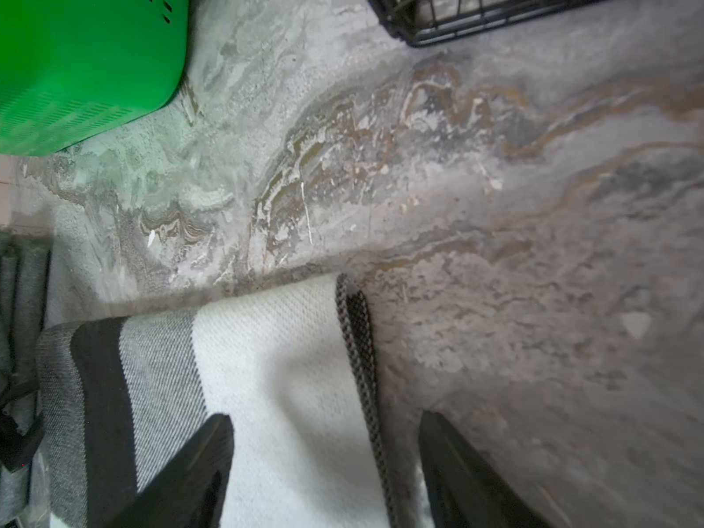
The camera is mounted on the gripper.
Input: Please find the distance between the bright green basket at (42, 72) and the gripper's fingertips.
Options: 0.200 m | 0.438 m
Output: 0.200 m
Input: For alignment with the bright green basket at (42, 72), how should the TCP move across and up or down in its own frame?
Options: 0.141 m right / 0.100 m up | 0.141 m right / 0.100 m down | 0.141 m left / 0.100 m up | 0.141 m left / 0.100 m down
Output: 0.141 m left / 0.100 m up
